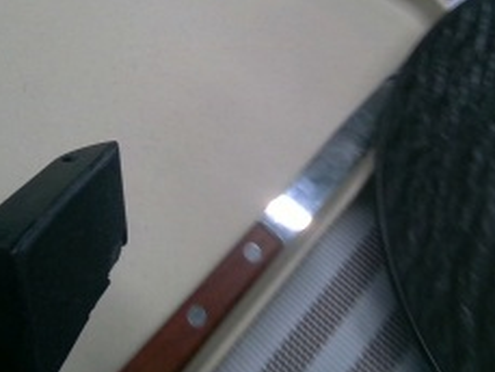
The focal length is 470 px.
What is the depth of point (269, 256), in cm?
16.9
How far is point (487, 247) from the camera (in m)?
0.155
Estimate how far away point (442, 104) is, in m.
0.174
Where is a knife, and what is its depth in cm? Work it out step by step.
Position in the image: (273, 238)
Edges: (245, 233), (272, 258)
Span in the image = √((272 - 245)² + (258 - 233)²) = 37 px
Physical span ≈ 1.3 cm
Distance = focal length × physical span / span in the image = 470 × 1.3 / 37 = 16.5 cm
